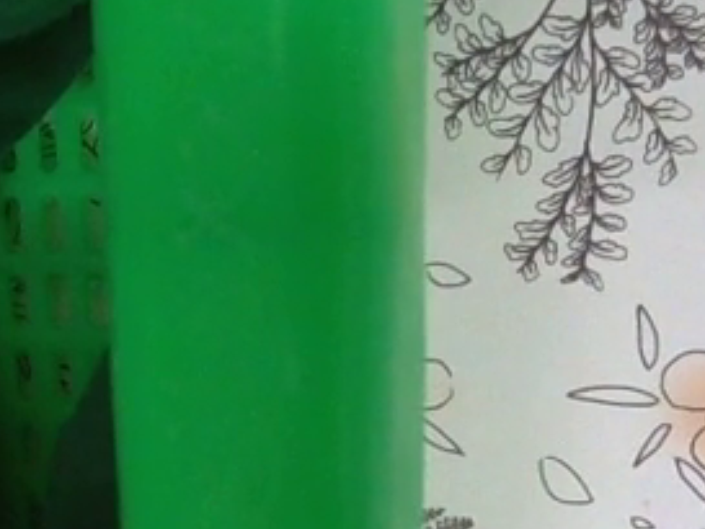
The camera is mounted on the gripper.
point (287, 403) camera distance: 4.9 centimeters
point (579, 259) range from camera: 14.2 centimeters
viewer distance to point (685, 249): 14.0 centimeters
estimated depth of point (623, 76): 13.9 centimeters
